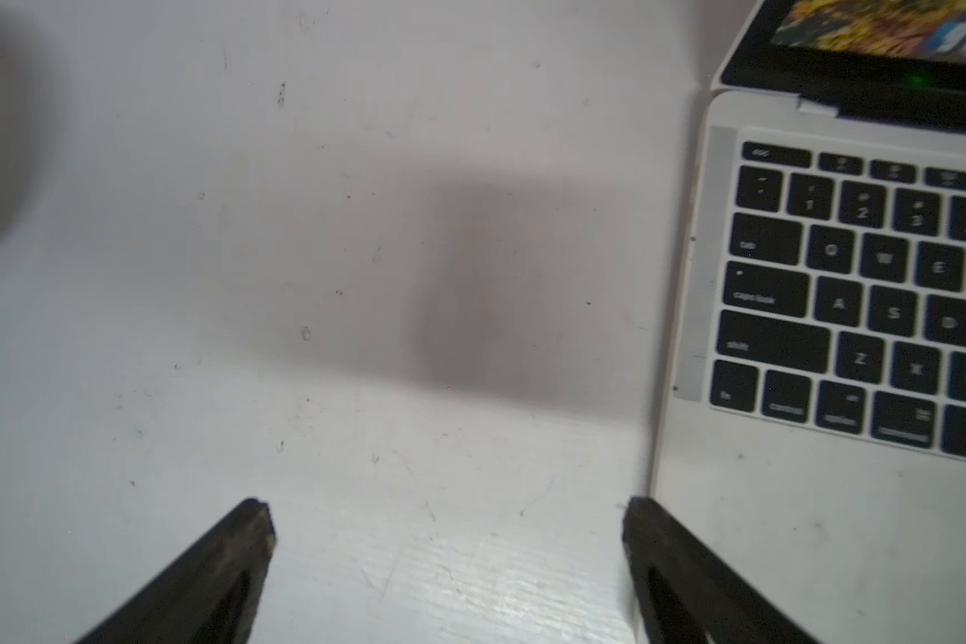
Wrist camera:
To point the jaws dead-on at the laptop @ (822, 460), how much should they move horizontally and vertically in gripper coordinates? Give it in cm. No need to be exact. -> right 14, then down 3
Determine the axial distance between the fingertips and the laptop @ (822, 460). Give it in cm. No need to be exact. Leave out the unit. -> 4
